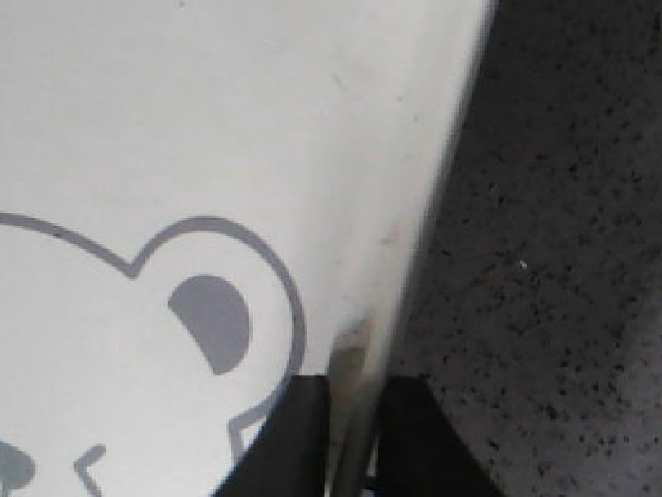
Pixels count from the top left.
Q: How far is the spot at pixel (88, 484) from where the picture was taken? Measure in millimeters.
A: 161 millimeters
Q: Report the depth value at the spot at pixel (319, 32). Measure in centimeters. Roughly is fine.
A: 14 centimeters
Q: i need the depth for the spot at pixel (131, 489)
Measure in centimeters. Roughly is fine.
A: 16 centimeters
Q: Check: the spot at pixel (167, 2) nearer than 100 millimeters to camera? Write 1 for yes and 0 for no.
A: 0
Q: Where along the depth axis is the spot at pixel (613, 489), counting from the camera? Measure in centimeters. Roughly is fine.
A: 20 centimeters
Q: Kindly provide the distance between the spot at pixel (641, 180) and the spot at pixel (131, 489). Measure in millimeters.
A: 133 millimeters
